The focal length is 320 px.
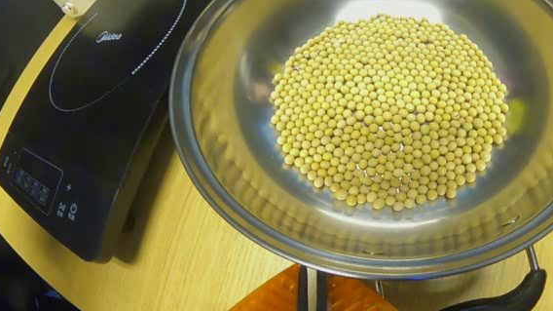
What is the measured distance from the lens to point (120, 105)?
235mm

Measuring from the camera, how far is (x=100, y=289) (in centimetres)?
22.7

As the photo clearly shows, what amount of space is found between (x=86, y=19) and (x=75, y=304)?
0.397 m

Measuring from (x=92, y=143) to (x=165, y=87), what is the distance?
0.270ft

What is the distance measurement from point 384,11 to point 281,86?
4.01 inches

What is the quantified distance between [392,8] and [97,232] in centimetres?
28.3

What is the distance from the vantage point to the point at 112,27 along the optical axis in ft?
0.983

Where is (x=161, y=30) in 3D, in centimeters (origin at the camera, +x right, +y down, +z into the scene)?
(-11.3, -13.2, 26.3)

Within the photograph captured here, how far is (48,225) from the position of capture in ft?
0.682

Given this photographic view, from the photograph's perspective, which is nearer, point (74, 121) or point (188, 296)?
point (188, 296)

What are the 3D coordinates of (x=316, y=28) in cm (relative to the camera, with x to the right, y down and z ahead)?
(2.8, -10.5, 21.1)

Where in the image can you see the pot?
(392, 101)

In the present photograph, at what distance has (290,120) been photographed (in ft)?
0.637

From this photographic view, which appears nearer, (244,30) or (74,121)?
(244,30)

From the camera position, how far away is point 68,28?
468 millimetres

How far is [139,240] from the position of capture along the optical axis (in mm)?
232

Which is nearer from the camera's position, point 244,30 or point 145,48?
point 244,30

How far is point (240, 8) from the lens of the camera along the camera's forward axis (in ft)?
0.623
